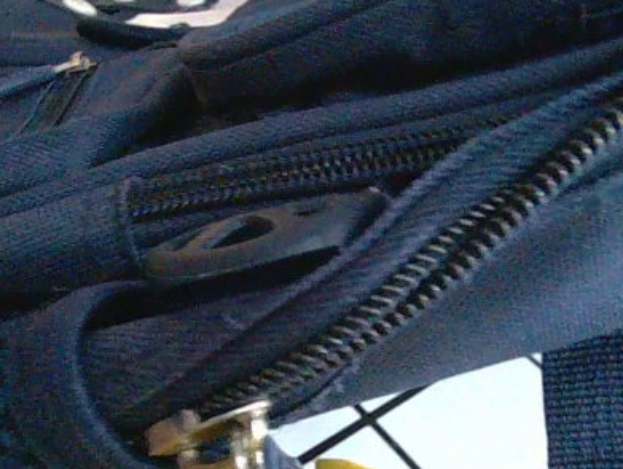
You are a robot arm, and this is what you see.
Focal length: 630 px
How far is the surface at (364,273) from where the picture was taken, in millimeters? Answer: 81 mm
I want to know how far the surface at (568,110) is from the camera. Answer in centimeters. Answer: 8.4 cm
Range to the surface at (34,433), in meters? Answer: 0.082 m
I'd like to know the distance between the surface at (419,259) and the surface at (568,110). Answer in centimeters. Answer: 2.8 cm
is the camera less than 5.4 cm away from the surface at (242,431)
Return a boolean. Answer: false
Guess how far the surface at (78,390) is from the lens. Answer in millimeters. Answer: 80 mm
